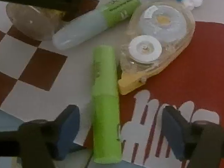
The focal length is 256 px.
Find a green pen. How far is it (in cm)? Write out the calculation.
Pixel: (106, 106)
Endpoints: (91, 105), (119, 104)
Span in pixels = sqrt((119 - 91)^2 + (105 - 104)^2) = 28 px
Physical span ≈ 1.8 cm
Distance from the camera = focal length * physical span / span in pixels = 256 * 1.8 / 28 = 16.5 cm
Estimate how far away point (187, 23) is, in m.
0.197
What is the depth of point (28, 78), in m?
0.179
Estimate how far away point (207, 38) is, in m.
0.198
